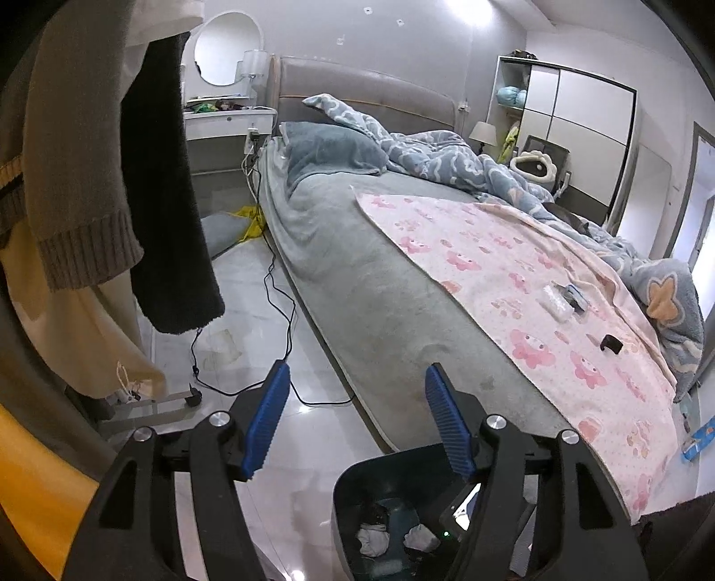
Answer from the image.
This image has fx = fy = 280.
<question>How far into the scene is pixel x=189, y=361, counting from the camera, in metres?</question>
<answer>Approx. 0.689 m</answer>
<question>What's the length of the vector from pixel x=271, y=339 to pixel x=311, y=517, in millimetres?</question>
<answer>Approx. 540 mm</answer>
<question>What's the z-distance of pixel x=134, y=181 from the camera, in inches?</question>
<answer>Approx. 10.5 in</answer>
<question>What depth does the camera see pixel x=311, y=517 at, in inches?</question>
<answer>Approx. 16.9 in</answer>
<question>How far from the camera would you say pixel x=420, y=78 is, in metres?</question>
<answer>Approx. 1.642 m</answer>
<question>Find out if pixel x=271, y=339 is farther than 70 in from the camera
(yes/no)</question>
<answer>No</answer>
